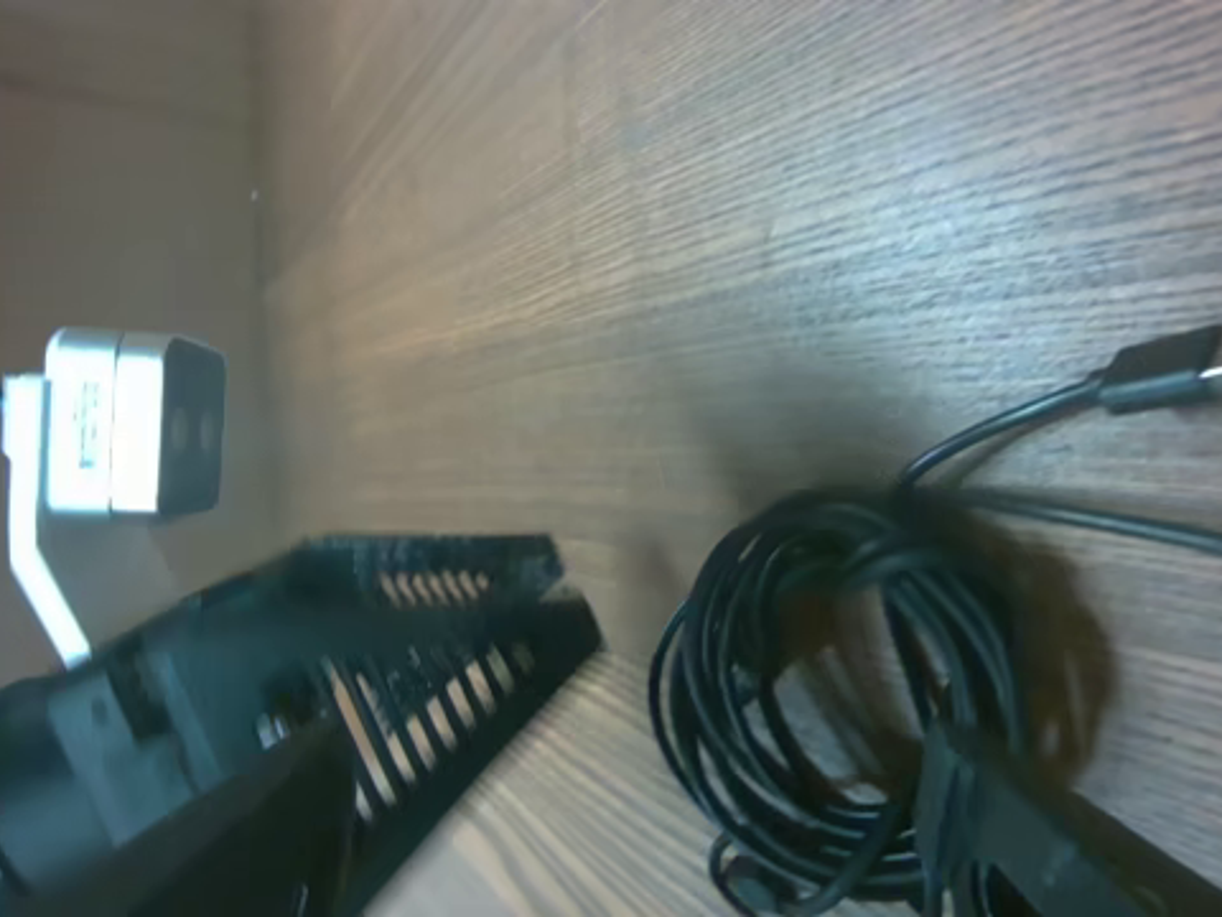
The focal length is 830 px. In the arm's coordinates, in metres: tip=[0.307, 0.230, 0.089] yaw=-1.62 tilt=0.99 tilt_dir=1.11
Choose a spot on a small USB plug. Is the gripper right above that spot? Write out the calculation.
Small USB plug: pixel (1220, 360)
Going straight down, the gripper lands at: (1094, 618)
Gap right in the image ≈ 0.019 m
Gap up in the image ≈ 0.048 m
Image right, in the arm's axes = (cos(yaw), sin(yaw)) = (cos(-1.62), sin(-1.62)) = (-0.049, -0.999)
Image up, in the arm's axes = (-sin(yaw), cos(yaw)) = (0.999, -0.049)
Move = gap right · image right + gap up · image up = 0.019 · (-0.049, -0.999) + 0.048 · (0.999, -0.049) = (0.047, -0.021) m
Target = tip + move = (0.307, 0.230) + (0.047, -0.021) = (0.354, 0.209) m
Length of the move = √(0.047² + (-0.021)²) = 0.051 m
Lined up (within 0.02 m)? 0.051 ≥ 0.02, so no
